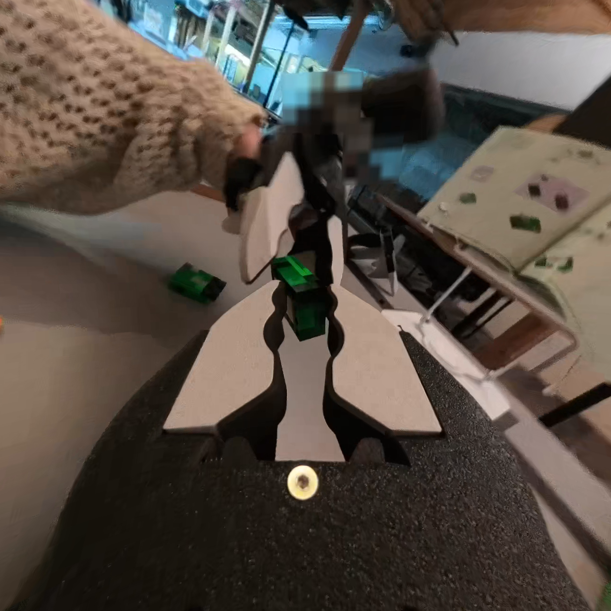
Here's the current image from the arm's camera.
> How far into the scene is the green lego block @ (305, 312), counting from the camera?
0.135 m
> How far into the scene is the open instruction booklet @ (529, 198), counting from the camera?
0.350 m
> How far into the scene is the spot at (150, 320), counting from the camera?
0.225 m
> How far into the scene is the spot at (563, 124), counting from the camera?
0.361 m
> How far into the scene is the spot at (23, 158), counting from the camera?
0.164 m
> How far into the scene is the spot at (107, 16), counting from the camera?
0.167 m
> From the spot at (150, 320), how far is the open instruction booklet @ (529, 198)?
0.485 m
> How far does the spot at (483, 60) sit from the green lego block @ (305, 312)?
5.560 m
